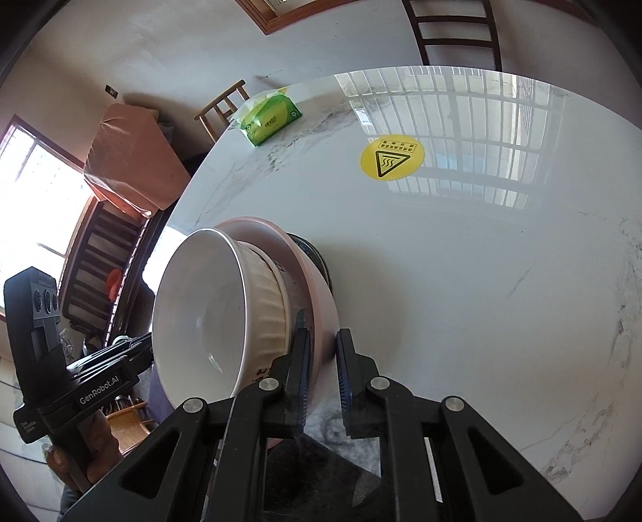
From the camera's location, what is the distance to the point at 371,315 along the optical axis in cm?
25.4

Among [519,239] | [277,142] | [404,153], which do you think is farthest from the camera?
[277,142]

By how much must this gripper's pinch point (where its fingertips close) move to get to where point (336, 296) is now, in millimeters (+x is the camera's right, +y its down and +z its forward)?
(18, -9, 152)

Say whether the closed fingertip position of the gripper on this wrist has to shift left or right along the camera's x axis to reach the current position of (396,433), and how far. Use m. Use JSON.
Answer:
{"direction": "right", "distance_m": 0.020}

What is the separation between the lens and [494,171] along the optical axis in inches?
9.24

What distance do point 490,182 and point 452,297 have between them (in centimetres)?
15.6

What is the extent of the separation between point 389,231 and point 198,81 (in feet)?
5.90

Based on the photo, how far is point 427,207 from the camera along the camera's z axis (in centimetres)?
26.5

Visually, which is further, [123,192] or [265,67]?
[123,192]

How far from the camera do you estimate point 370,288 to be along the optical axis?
10.45 inches

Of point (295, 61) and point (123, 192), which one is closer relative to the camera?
point (295, 61)

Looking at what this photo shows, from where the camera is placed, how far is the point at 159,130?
5.109 ft

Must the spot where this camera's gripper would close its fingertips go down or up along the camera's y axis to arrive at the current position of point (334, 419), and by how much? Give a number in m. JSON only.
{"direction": "down", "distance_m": 0.120}

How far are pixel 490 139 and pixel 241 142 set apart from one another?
22.21 inches

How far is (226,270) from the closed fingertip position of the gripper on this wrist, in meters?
0.08

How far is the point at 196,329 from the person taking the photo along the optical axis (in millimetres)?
162

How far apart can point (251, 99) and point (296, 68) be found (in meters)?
0.87

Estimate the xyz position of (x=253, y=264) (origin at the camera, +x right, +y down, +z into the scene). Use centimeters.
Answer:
(-3.2, -0.4, 11.5)

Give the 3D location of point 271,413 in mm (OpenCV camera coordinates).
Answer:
(-15, 44, 67)

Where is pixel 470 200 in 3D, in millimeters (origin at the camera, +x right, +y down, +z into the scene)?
(175, -85, 241)

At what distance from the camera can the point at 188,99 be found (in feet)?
4.46

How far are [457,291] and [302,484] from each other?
0.29 m

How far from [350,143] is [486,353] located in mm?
354

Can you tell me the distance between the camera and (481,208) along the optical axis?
0.760 ft

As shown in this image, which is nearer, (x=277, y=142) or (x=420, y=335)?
(x=420, y=335)

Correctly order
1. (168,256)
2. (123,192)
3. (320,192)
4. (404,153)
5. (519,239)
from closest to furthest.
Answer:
1. (519,239)
2. (404,153)
3. (320,192)
4. (168,256)
5. (123,192)

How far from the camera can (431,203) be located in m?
0.26
